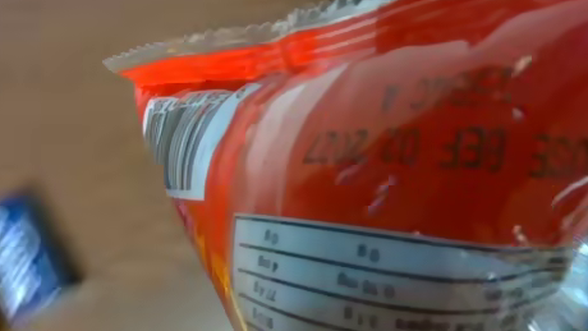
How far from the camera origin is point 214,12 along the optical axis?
0.324 m

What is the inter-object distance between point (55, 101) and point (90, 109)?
28 millimetres

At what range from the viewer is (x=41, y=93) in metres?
0.333

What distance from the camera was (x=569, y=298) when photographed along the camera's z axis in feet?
0.769

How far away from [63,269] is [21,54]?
0.549 ft

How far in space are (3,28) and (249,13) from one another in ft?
0.632

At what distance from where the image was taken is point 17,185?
1.071ft

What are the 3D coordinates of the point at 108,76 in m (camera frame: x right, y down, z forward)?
(-0.139, -0.067, 0.328)

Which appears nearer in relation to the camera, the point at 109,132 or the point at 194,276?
the point at 194,276

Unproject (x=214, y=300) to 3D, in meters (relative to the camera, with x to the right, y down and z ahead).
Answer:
(-0.056, 0.096, 0.293)

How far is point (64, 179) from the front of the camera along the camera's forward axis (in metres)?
0.322

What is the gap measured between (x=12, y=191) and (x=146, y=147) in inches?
4.25

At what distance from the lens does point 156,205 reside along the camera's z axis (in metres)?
0.309

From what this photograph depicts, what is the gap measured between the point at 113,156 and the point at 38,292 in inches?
4.21

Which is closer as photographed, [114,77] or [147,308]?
[147,308]

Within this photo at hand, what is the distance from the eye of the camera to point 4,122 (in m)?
0.334

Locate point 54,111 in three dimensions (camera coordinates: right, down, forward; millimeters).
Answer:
(-179, -40, 330)

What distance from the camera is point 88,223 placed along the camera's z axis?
0.314m

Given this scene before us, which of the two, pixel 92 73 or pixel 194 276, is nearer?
pixel 194 276

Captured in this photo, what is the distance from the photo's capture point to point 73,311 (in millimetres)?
307

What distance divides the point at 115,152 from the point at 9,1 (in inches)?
5.87
